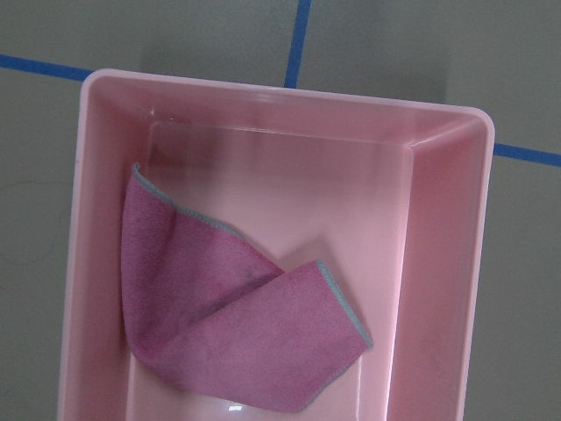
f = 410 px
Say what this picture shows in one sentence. A view from above of a crumpled pink cloth with grey trim lying in a light pink plastic container.
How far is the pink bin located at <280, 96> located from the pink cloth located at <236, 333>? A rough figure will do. The distance is about 182 millimeters.
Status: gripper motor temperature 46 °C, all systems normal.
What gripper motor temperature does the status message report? 46 °C
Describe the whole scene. A light pink plastic bin sits on a grey surface marked with blue lines. Inside it lies a darker pink cloth with a grey edge, folded over on itself. The rest of the bin looks empty.
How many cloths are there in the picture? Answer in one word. One
